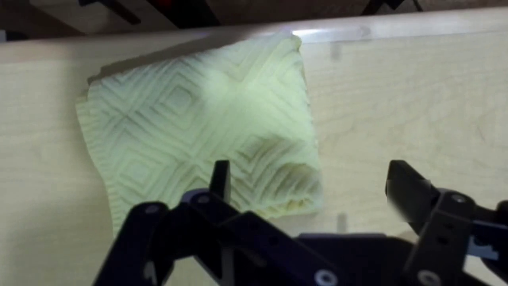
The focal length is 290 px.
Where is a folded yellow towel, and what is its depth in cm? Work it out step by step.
Pixel: (202, 119)
Edges: (90, 156), (312, 120)
Apparent size = √((312 - 90)² + (156 - 120)²) = 225 px
Real size ≈ 21.2 cm
Distance = focal length × real size / apparent size = 290 × 21.2 / 225 = 27.3 cm
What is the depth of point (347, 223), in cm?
29.1
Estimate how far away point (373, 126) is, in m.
0.284
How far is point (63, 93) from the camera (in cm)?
31.0
